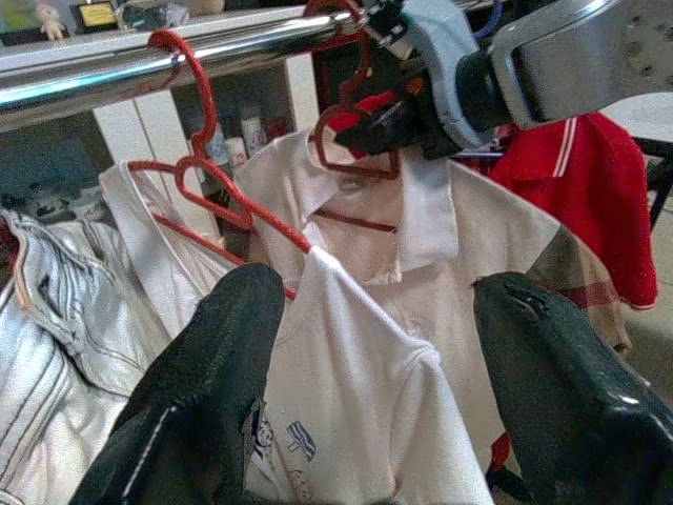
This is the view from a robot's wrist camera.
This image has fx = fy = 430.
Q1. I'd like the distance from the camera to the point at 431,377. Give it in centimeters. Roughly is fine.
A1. It's about 21 cm away.

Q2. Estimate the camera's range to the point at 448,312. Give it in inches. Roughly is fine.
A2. Close to 15 in.

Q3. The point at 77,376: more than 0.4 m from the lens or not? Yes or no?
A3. No

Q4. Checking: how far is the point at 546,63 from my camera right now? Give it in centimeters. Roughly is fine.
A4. The camera is 21 cm from the point at 546,63.

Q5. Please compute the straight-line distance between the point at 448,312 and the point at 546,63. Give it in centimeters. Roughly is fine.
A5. Looks like 23 cm.

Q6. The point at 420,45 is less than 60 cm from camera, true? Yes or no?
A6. Yes

